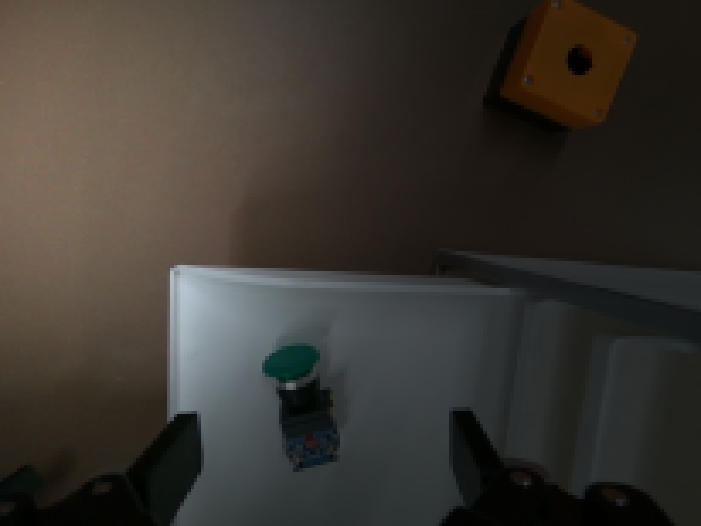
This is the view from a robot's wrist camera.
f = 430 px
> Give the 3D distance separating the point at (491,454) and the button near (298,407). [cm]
19.0
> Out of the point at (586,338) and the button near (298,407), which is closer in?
point at (586,338)
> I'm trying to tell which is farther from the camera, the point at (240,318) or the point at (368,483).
point at (368,483)
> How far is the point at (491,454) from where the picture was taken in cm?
11.8
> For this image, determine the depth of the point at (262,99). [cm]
34.8
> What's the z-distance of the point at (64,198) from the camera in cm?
33.8
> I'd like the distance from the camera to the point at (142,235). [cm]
35.1
